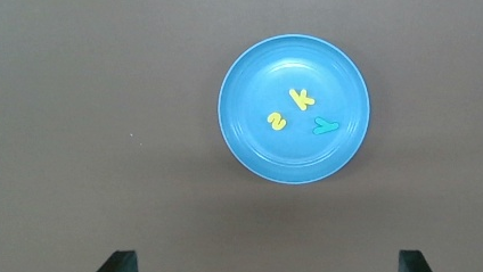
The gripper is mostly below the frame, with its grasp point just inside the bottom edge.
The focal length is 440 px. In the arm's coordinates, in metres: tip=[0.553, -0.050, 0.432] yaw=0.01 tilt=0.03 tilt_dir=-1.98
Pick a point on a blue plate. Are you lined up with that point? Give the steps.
Blue plate: pixel (292, 100)
Where the gripper would land: (294, 102)
Error right in the image ≈ -0.003 m
Error up in the image ≈ 0.002 m
Image right, in the arm's axes = (cos(yaw), sin(yaw)) = (cos(0.01), sin(0.01)) = (1.000, 0.010)
Image up, in the arm's axes = (-sin(yaw), cos(yaw)) = (-0.010, 1.000)
Move = error right · image right + error up · image up = -0.003 · (1.000, 0.010) + 0.002 · (-0.010, 1.000) = (-0.003, 0.002) m
Target = tip + move = (0.553, -0.050) + (-0.003, 0.002) = (0.550, -0.048) m
Length of the move = √((-0.003)² + 0.002²) = 0.004 m
Lined up (within 0.02 m)? 0.004 < 0.02, so yes
